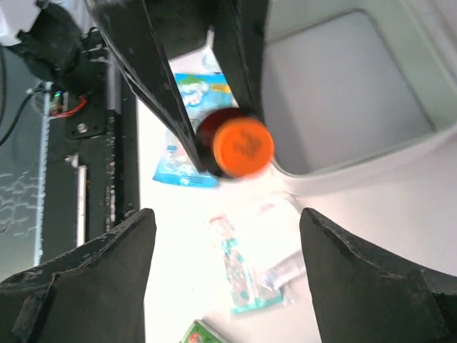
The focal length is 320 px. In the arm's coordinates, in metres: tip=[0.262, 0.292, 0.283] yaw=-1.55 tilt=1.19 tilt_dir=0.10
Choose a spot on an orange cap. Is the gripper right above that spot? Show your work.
Orange cap: at (242, 137)
Spot straight below the gripper: (273, 250)
Error right in the image: about 0.009 m, ignoring height (the point only appears left of the landing spot because of the viewpoint)
Error up in the image: about 0.038 m
Image right, in the arm's axes = (cos(yaw), sin(yaw)) = (cos(-1.55), sin(-1.55)) = (0.021, -1.000)
Image up, in the arm's axes = (-sin(yaw), cos(yaw)) = (1.000, 0.021)
Move = error right * image right + error up * image up = 0.009 * (0.021, -1.000) + 0.038 * (1.000, 0.021) = (0.038, -0.008) m
Target = tip + move = (0.262, 0.292) + (0.038, -0.008) = (0.300, 0.284) m
Length of the move = sqrt(0.038^2 + (-0.008)^2) = 0.039 m
Lined up (within 0.02 m)? 0.039 >= 0.02, so no
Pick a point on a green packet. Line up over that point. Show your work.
Green packet: at (203, 341)
Spot straight below the gripper: (273, 250)
Error right in the image: about -0.086 m
Error up in the image: about -0.105 m
Image right, in the arm's axes = (cos(yaw), sin(yaw)) = (cos(-1.55), sin(-1.55)) = (0.021, -1.000)
Image up, in the arm's axes = (-sin(yaw), cos(yaw)) = (1.000, 0.021)
Move = error right * image right + error up * image up = -0.086 * (0.021, -1.000) + (-0.105) * (1.000, 0.021) = (-0.107, 0.084) m
Target = tip + move = (0.262, 0.292) + (-0.107, 0.084) = (0.155, 0.376) m
Length of the move = sqrt((-0.107)^2 + 0.084^2) = 0.136 m
Lined up to begin with (within 0.02 m)? 0.136 >= 0.02, so no
